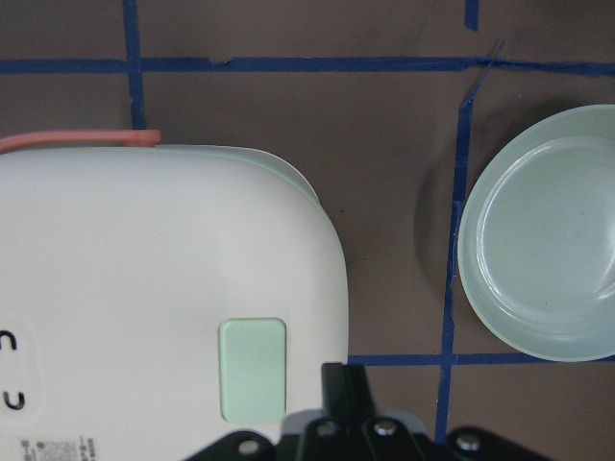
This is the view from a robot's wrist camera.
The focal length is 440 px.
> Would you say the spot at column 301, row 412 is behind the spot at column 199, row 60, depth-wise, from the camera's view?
No.
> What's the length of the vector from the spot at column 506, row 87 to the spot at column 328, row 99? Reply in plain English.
Going straight from the spot at column 506, row 87 to the spot at column 328, row 99 covers 13.4 cm.
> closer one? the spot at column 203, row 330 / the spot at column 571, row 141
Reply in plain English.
Measured from the camera, the closer of the spot at column 203, row 330 and the spot at column 571, row 141 is the spot at column 203, row 330.
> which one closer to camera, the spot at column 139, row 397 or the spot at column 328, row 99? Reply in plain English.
Of the spot at column 139, row 397 and the spot at column 328, row 99, the one in front from the camera's view is the spot at column 139, row 397.
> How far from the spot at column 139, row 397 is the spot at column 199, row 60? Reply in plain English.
Measured in 3D, the distance from the spot at column 199, row 60 to the spot at column 139, row 397 is 23.7 cm.
